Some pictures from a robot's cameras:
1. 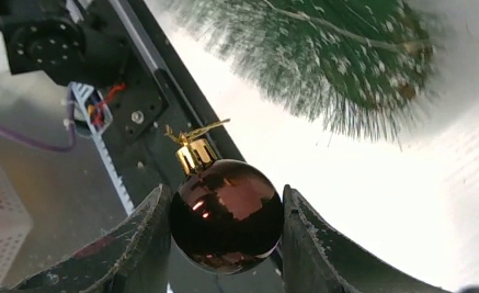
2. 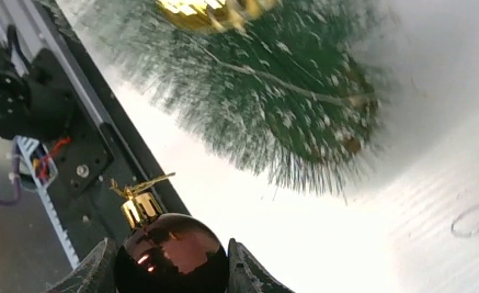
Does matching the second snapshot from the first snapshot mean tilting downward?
no
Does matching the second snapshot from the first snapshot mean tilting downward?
no
